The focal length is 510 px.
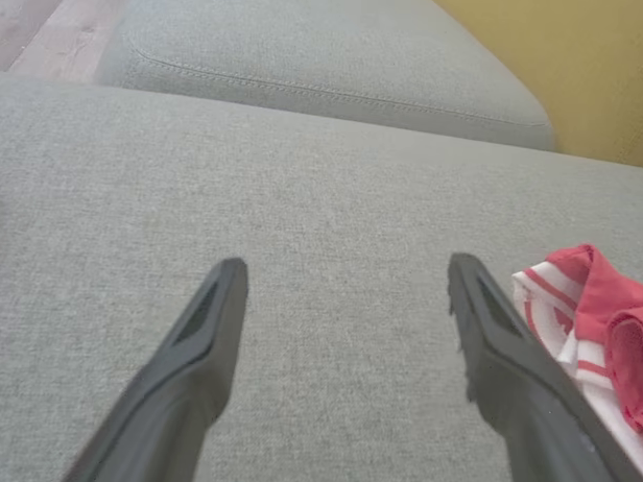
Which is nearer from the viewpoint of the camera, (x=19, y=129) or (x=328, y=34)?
(x=19, y=129)

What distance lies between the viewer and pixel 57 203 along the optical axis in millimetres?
238

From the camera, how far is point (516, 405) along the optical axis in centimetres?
7.5

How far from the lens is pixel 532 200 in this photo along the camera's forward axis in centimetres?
34.1

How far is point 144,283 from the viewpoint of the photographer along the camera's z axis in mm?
210

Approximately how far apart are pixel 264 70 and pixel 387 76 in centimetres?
14.2

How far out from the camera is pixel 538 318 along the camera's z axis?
23.4cm

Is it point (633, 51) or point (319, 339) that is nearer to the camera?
point (319, 339)

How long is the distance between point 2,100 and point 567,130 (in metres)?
0.66

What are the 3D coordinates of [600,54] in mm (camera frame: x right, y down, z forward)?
(364, -243, 637)

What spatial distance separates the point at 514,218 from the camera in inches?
12.35

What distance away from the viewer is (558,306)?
0.23 metres

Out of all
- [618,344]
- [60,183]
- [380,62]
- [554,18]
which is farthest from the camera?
[554,18]

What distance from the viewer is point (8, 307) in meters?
0.19

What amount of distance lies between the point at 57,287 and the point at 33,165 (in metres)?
0.09

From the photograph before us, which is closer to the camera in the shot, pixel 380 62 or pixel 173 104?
pixel 173 104

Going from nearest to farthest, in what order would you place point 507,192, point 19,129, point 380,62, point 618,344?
point 618,344
point 19,129
point 507,192
point 380,62

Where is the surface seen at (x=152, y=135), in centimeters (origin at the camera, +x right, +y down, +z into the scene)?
(-10.1, -6.4, 31.0)

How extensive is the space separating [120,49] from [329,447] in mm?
493

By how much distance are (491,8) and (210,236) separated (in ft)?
2.77

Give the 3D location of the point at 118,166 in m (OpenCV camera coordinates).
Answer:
(-0.106, -0.039, 0.272)

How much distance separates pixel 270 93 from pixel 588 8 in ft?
1.52

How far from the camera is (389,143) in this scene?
0.38 metres
